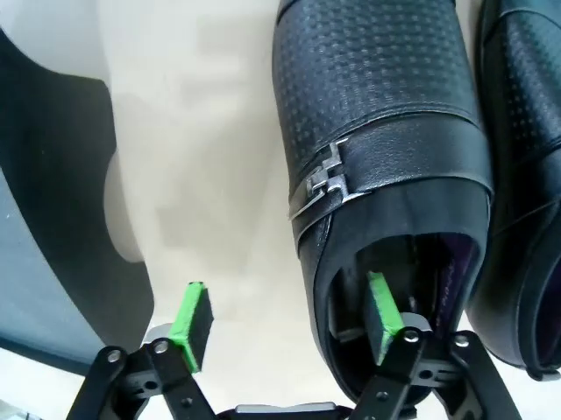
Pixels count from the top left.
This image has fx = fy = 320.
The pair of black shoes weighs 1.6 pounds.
Q: How far are the shoe near 377,131 and point 181,380 from each other?
A: Roughly 9.9 centimetres.
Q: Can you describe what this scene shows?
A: A camera looks down past a gripper with green-edged finger pads toward black textured shoes on a pale surface. One gripper finger is over the opening of the nearer shoe, which has a silver-colored metal ornament on its strap. A dark gray and black curved object is at the left.
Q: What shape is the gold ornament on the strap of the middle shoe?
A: The ornament is silver-colored, not gold.
Q: Need to know if point 317,161 is further from the camera than point 181,380.
A: yes
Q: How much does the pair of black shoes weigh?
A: 1.6 pounds
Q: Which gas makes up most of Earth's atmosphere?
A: Nitrogen
